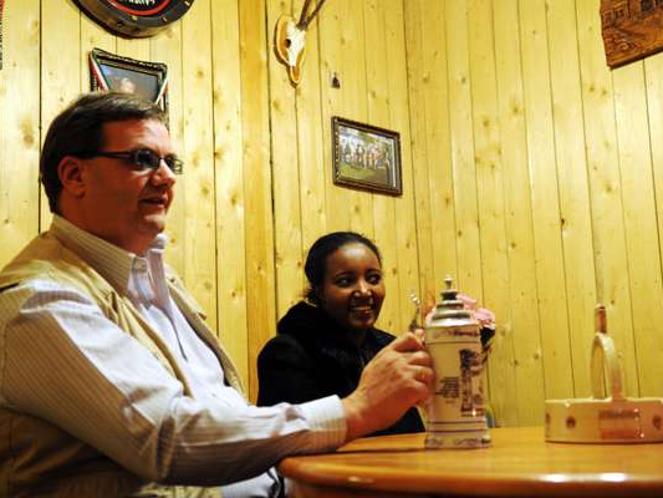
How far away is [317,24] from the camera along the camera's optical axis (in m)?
3.79

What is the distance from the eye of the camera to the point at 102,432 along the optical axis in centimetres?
126

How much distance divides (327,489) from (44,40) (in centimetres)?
222

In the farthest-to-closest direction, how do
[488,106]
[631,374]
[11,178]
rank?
1. [488,106]
2. [631,374]
3. [11,178]

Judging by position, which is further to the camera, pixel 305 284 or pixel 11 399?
pixel 305 284

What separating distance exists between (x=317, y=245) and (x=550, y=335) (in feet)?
4.32

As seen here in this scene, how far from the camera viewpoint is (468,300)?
11.7 feet

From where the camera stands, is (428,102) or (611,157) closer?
(611,157)

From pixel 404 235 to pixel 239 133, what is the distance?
116 centimetres

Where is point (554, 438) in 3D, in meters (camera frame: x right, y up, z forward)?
(0.40, -0.34, 1.38)

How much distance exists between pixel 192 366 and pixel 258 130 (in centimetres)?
175

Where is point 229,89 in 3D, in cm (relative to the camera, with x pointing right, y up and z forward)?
(-44, 69, 330)

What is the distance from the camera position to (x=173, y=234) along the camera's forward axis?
2.98m

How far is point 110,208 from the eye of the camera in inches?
69.7

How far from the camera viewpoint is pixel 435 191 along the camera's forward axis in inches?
162

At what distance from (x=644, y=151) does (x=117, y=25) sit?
2.25 m

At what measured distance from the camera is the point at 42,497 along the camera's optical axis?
1.36 m

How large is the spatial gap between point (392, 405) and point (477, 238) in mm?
2678

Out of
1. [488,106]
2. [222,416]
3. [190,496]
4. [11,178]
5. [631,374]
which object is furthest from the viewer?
[488,106]

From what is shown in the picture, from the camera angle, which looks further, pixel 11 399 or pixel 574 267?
pixel 574 267

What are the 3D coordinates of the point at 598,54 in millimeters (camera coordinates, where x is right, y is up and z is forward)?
(1234, 898, 3517)

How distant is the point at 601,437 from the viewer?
1300 mm

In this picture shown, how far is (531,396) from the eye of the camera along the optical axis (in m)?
3.64
